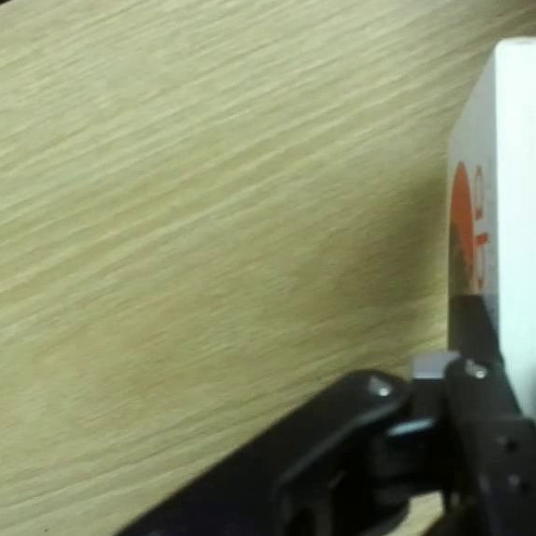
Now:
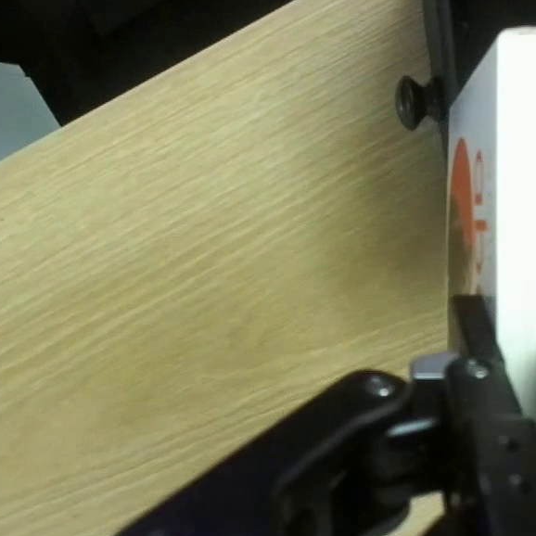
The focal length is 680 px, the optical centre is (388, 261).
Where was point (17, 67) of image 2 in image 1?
hidden
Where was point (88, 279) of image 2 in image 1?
[104, 180]
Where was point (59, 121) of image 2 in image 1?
hidden
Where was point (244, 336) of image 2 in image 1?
[315, 274]
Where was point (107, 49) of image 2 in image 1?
hidden
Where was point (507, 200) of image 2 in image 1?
moved
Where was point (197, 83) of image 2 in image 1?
out of view
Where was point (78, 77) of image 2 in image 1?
hidden
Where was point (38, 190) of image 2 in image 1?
[49, 48]
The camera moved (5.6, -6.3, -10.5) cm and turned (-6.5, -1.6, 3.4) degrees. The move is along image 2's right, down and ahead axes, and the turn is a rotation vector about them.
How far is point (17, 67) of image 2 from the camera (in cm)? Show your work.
Same point in image 1: hidden, so can't triangulate
Estimated depth ≈ 108.3 cm
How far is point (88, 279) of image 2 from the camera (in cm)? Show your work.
Same point in image 1: (104, 180)
Lens distortion: small
Without the rotation = (104, 180) rotated by (6.5, 1.6, -3.4) degrees = (114, 119)
Shift in y = 119 - 279 = -160 px
Pixels from centre = 119 - 261 = -142 px
Depth = (focal length * move down - pixels from centre * move ahead) / shift = (680 * (-6.3) - (-142) * (-10.5)) / (-160) = (-4284 - 1491) / (-160) = -5775 / (-160) = 36.1 cm
